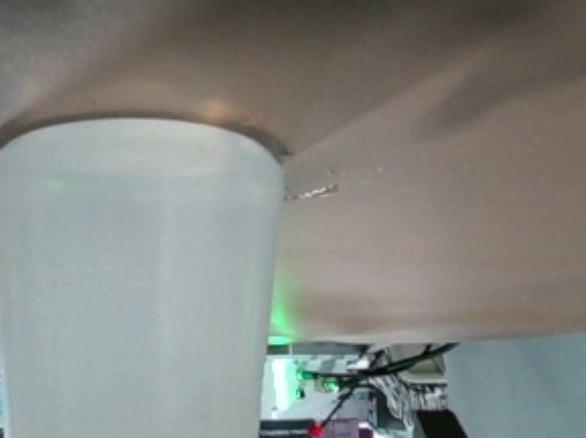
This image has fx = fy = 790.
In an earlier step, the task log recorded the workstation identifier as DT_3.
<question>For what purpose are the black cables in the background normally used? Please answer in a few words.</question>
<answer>Carrying electrical power or data</answer>
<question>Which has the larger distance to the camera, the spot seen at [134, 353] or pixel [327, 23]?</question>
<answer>spot seen at [134, 353]</answer>
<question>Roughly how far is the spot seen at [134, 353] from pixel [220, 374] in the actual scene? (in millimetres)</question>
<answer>19</answer>
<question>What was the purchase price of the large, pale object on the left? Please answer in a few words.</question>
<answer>Cannot be determined from the photo</answer>
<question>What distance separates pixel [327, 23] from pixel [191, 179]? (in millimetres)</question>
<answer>55</answer>
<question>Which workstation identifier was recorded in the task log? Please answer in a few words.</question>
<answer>DT_3</answer>
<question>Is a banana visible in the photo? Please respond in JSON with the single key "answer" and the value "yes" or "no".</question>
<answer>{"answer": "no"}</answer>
